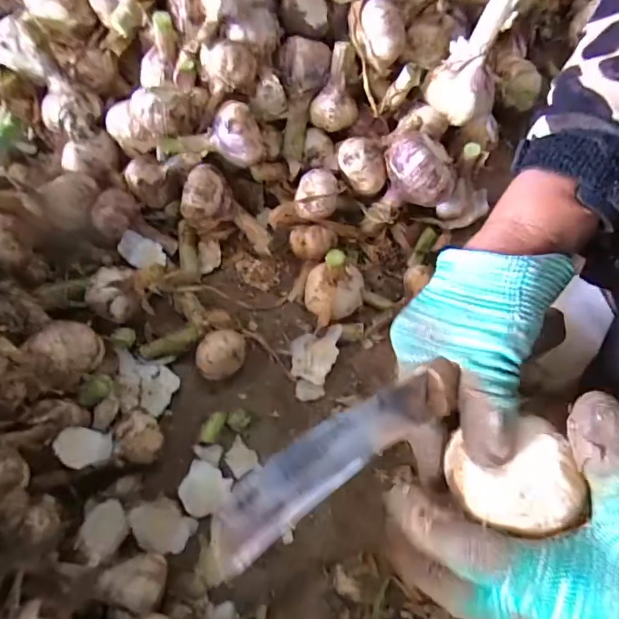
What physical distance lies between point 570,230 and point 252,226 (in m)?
0.282

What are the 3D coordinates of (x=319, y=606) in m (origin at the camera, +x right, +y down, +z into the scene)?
(0.008, 0.234, 0.357)

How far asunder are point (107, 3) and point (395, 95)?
0.878ft

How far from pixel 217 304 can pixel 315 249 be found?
109 mm

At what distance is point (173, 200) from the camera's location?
1.483ft

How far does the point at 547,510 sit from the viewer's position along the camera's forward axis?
190mm

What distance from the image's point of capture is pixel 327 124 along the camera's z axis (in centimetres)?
43.9

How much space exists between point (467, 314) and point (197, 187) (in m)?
0.291

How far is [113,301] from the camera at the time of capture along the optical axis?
39.2cm

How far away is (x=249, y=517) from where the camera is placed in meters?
0.172

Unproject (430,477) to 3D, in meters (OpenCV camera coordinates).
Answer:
(0.062, 0.087, 0.233)

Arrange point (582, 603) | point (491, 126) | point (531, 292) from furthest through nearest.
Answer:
point (491, 126)
point (531, 292)
point (582, 603)

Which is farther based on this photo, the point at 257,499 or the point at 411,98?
the point at 411,98

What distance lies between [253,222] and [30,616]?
13.02 inches

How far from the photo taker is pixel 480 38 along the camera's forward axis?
1.311 ft

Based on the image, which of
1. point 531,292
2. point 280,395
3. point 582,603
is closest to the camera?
point 582,603

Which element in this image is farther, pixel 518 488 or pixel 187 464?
pixel 187 464

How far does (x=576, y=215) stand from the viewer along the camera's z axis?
21.9 centimetres

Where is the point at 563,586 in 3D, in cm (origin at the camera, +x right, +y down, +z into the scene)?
(9.8, 10.7, 17.5)

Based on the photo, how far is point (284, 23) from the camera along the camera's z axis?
0.424 meters

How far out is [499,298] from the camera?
21.0 cm

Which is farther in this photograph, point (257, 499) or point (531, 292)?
point (531, 292)

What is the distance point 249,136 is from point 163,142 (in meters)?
0.077
